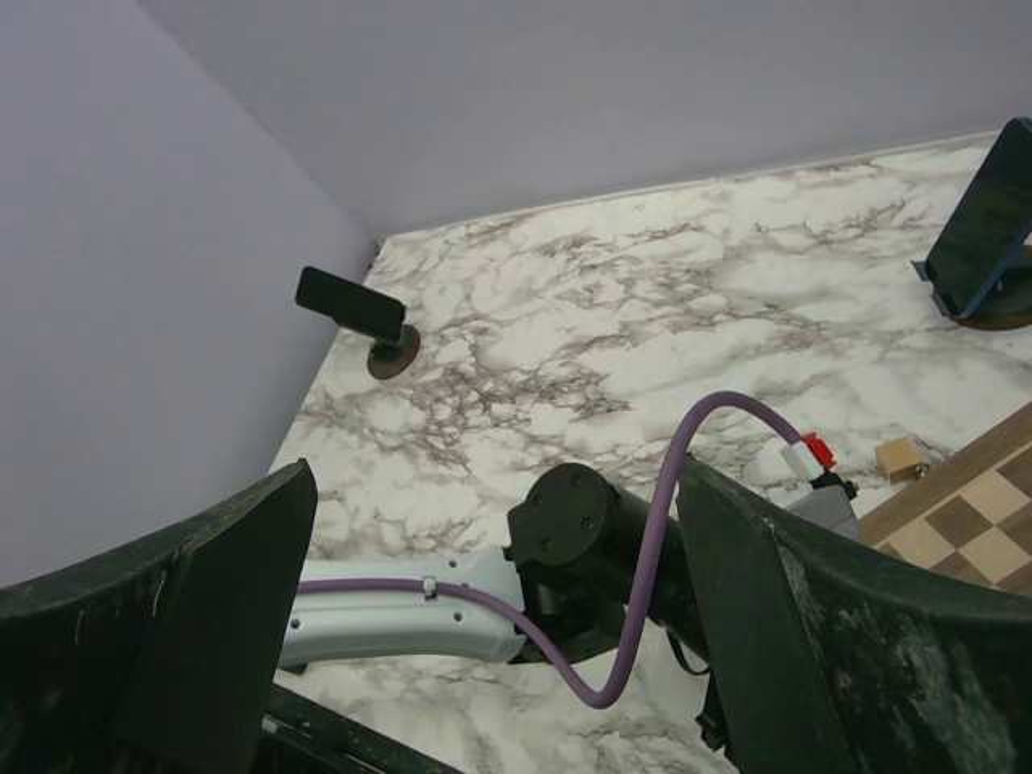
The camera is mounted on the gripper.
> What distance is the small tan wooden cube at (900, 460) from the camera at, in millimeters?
Around 493mm.
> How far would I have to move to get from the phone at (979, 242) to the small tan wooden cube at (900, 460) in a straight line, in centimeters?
Around 18.1cm.
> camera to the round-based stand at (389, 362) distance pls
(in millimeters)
Around 910mm.
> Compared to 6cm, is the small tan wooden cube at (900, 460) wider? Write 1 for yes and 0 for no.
0
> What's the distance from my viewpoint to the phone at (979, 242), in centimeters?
Around 49.0cm.
